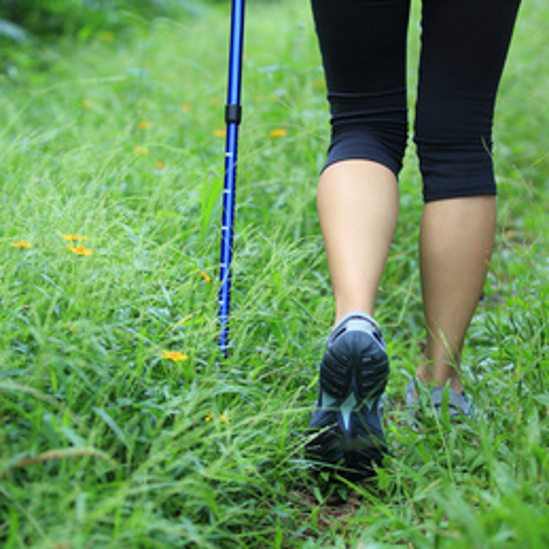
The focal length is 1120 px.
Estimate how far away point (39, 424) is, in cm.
154.7
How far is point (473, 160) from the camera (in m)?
1.837
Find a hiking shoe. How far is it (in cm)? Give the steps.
Position in the image: (350, 399)
Endpoints: (344, 475), (359, 312)
Size in pixels = √((359 - 344)² + (475 - 312)²) = 164 px
Physical size ≈ 25.0 cm
Distance = focal length × physical size / size in pixels = 1120 × 25.0 / 164 = 170.7 cm
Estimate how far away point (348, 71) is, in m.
1.838
